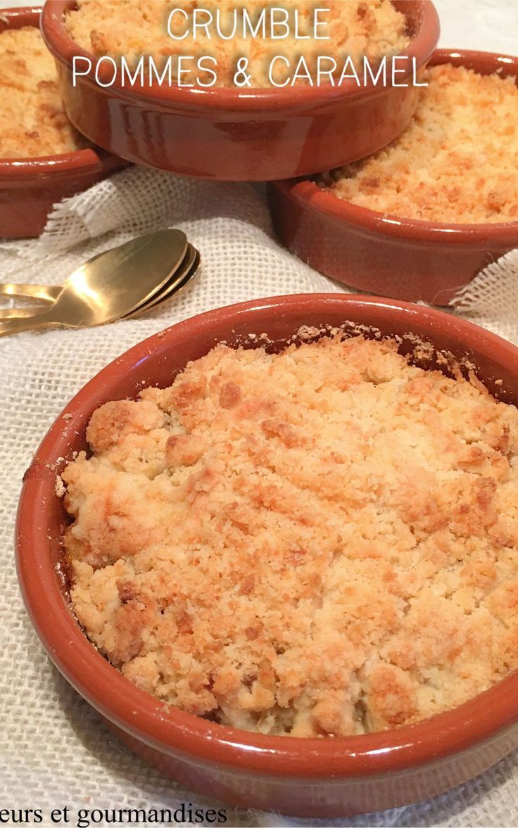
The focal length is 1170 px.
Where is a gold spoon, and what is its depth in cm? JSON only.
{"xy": [174, 282], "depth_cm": 40.7}
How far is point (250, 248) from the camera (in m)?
0.420
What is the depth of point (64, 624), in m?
0.296
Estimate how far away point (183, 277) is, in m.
0.408
